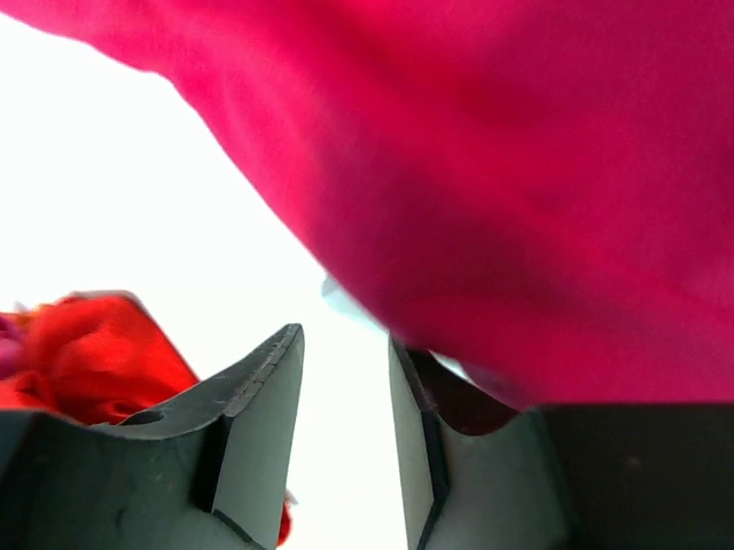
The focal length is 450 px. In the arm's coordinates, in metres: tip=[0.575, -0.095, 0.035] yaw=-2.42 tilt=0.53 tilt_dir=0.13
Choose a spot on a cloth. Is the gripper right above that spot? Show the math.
Cloth: at (506, 171)
Going straight down, the gripper lands at: (354, 322)
Error right in the image ≈ 0.039 m
Error up in the image ≈ 0.058 m
Image right, in the arm's axes = (cos(yaw), sin(yaw)) = (cos(-2.42), sin(-2.42)) = (-0.751, -0.661)
Image up, in the arm's axes = (-sin(yaw), cos(yaw)) = (0.661, -0.751)
Move = error right × image right + error up × image up = 0.039 × (-0.751, -0.661) + 0.058 × (0.661, -0.751) = (0.009, -0.069) m
Goal = tip + move = (0.575, -0.095) + (0.009, -0.069) = (0.584, -0.164) m
Length of the move = √(0.009² + (-0.069)²) = 0.070 m
Lined up (within 0.02 m)? 0.070 ≥ 0.02, so no
